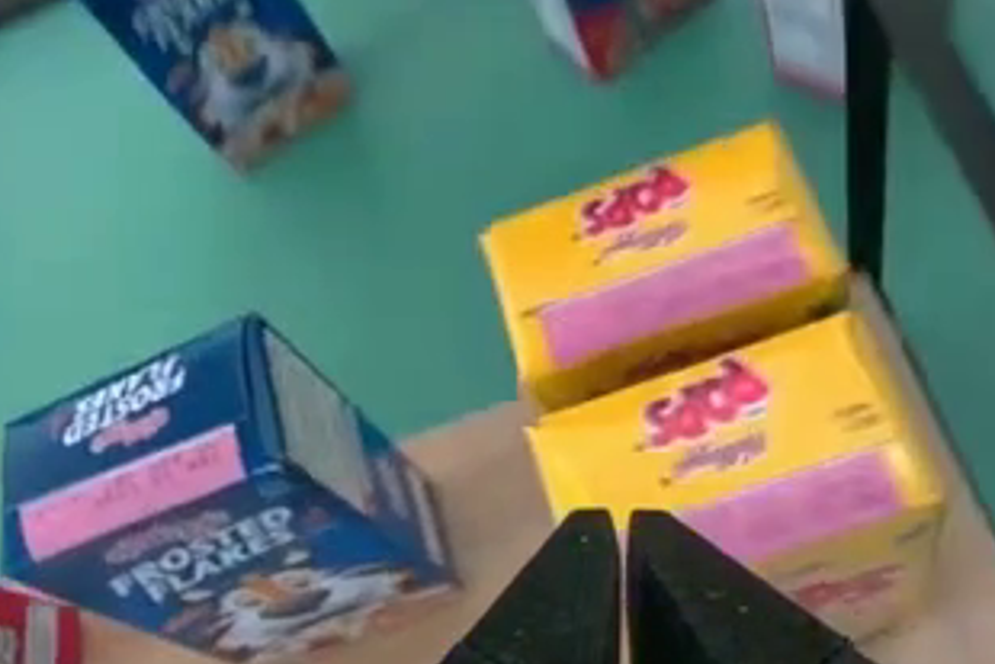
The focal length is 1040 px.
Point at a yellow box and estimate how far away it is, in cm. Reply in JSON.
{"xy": [669, 264], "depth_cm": 21.3}
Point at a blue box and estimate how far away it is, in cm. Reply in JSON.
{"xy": [219, 518], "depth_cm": 24.0}
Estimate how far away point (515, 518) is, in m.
0.336
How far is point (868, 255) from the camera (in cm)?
32.6
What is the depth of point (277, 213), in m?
0.475
